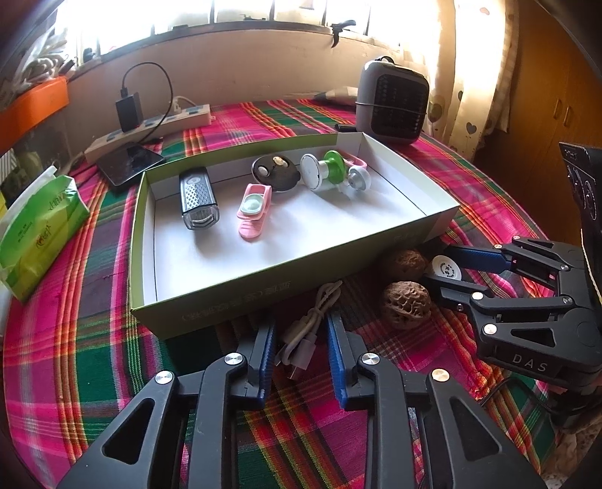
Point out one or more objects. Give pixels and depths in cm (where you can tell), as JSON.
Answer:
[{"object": "pink clip", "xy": [253, 211], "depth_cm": 14.9}, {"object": "green-and-white spool", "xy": [324, 171], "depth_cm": 18.9}, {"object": "bike light", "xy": [198, 199], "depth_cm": 15.3}, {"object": "black disc", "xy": [275, 171], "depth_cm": 19.5}, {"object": "white cable", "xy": [305, 331]}]

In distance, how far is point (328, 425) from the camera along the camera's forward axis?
92 mm

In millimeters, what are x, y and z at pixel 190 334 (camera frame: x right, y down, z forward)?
(-63, 45, 116)

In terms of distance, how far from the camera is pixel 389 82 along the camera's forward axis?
0.781 feet

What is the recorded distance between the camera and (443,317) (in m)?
0.13

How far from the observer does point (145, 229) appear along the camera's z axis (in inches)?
5.45

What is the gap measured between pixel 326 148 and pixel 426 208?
123mm

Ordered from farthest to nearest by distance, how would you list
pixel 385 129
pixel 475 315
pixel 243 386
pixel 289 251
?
pixel 385 129
pixel 289 251
pixel 475 315
pixel 243 386

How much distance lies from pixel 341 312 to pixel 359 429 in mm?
70

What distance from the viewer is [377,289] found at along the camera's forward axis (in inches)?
5.73

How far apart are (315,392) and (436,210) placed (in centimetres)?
18.1

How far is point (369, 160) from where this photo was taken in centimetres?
24.7

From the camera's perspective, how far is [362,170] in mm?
197

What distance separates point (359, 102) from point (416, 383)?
0.34m

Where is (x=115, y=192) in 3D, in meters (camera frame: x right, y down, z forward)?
(-0.216, -0.074, 0.199)

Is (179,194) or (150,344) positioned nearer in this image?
(150,344)

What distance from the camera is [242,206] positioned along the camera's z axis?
15.3 cm

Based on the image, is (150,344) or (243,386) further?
(150,344)
